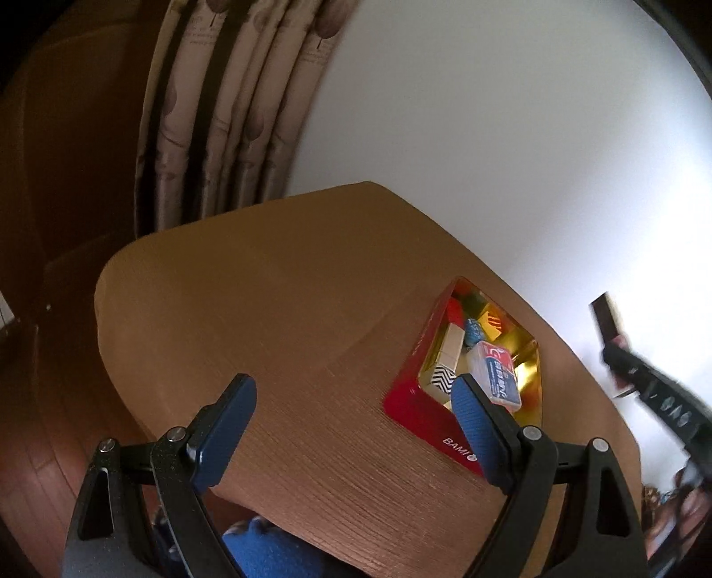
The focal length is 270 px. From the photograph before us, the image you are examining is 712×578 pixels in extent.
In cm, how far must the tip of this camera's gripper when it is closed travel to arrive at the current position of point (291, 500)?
12.9

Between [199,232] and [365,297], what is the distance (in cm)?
23.0

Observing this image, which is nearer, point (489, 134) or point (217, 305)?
point (217, 305)

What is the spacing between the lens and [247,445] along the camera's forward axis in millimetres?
179

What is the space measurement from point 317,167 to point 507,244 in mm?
557

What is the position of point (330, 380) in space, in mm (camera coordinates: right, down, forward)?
(-22, 75, 247)

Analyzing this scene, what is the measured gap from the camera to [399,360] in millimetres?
296

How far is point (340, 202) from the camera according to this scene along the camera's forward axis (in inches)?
19.35

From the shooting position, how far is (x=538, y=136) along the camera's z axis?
15.88 inches

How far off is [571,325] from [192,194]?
1040 millimetres

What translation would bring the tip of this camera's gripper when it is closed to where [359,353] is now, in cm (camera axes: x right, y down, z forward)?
(0.5, 2.1, 15.1)

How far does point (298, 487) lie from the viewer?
171 mm

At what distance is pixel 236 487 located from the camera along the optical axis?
15.4cm

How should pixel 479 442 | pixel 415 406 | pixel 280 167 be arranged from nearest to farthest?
pixel 479 442, pixel 415 406, pixel 280 167

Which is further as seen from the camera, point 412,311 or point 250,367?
point 412,311

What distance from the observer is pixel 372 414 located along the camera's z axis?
0.240 metres

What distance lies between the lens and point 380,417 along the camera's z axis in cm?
24.0

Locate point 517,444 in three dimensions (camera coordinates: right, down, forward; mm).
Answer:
(49, 44, 64)

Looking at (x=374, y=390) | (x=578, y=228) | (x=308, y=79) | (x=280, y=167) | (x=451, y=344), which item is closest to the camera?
(x=374, y=390)

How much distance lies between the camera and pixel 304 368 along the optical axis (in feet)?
0.803

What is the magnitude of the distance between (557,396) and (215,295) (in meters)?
0.573

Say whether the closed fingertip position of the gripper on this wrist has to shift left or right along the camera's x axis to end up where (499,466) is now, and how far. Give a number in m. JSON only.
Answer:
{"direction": "right", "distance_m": 0.044}

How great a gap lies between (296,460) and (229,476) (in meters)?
0.055

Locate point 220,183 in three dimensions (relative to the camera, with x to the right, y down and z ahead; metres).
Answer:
(-0.381, -0.331, 0.662)

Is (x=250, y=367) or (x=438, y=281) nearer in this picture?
(x=250, y=367)

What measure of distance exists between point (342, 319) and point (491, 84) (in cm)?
58.5

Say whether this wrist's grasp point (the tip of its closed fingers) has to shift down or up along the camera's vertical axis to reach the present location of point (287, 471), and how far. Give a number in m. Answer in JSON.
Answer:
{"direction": "down", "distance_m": 0.097}
